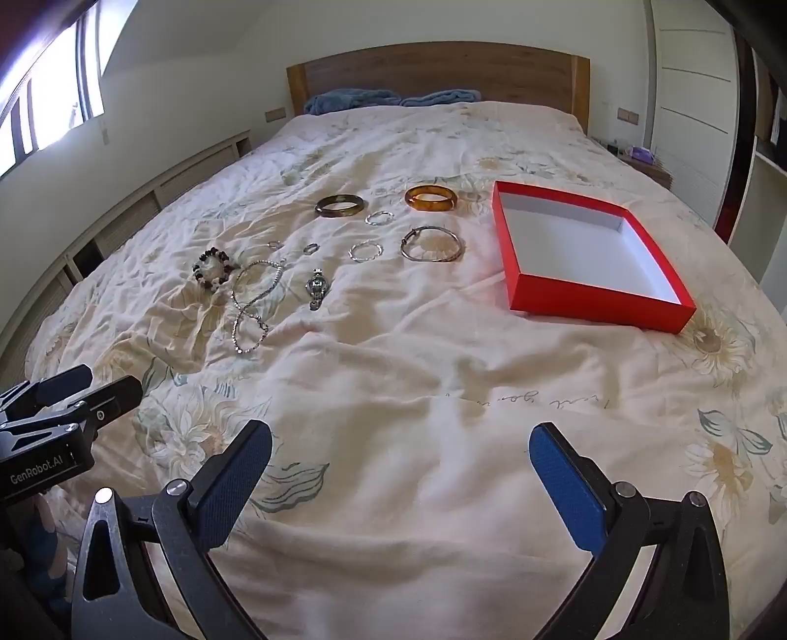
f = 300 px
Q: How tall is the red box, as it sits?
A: It's 4.3cm tall.
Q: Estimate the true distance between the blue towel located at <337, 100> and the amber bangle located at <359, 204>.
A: 126.1cm or so.
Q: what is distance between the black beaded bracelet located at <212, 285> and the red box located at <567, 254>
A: Straight line: 42.3cm.
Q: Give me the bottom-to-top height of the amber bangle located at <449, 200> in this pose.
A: Its top is 1.7cm up.
